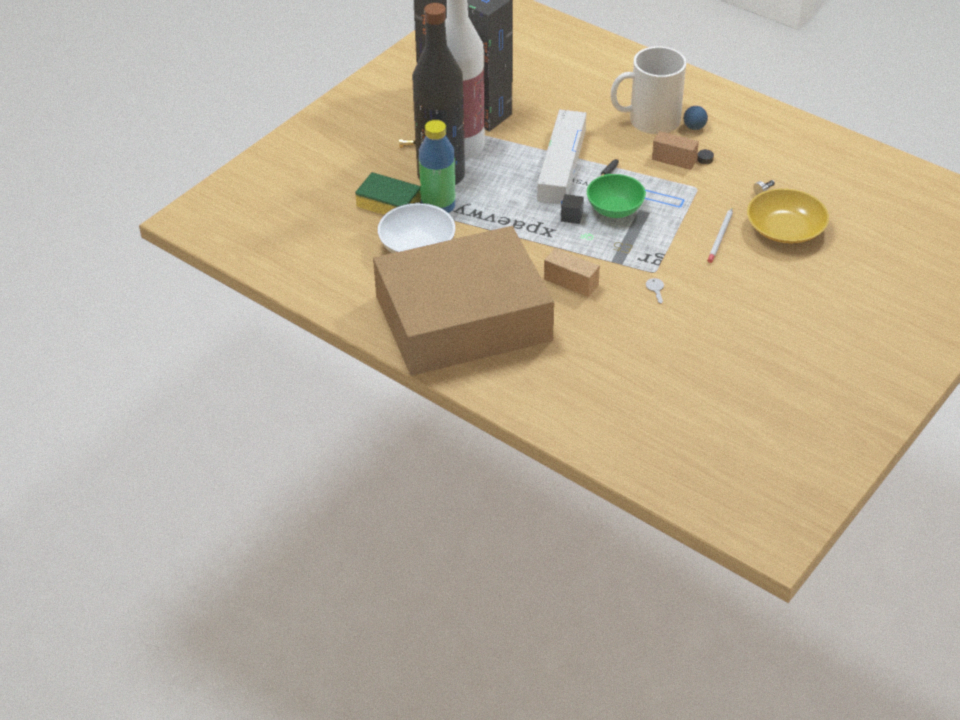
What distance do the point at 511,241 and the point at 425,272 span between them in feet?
0.452

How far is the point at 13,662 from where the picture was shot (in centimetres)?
295.3

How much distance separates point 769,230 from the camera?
239.5 cm

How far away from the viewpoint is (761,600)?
3.032 m

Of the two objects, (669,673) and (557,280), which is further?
(669,673)

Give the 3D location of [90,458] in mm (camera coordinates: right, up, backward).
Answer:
(-811, -205, -3308)

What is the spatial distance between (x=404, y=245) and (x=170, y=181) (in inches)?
67.95

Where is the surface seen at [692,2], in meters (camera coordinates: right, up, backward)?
(0.601, 1.012, -4.494)

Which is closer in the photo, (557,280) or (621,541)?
(557,280)

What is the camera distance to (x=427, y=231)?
7.880ft

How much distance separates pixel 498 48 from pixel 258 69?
6.326 feet

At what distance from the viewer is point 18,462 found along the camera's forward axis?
3302mm

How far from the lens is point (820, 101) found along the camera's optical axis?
13.634 ft

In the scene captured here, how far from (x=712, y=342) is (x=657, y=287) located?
13.1 centimetres

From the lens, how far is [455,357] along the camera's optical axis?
2.196 metres

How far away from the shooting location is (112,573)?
3096 mm

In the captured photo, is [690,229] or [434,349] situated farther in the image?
[690,229]
